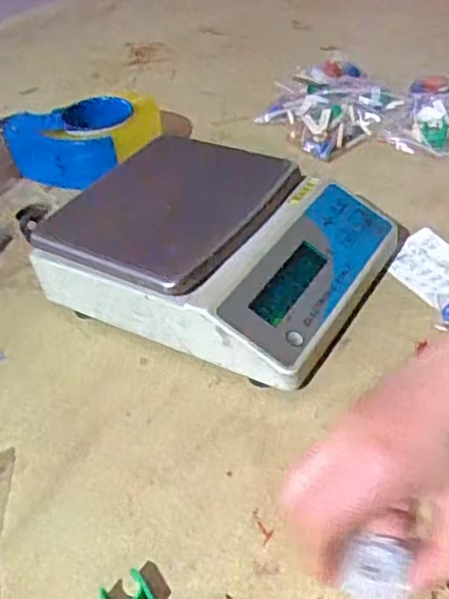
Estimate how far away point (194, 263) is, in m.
0.468
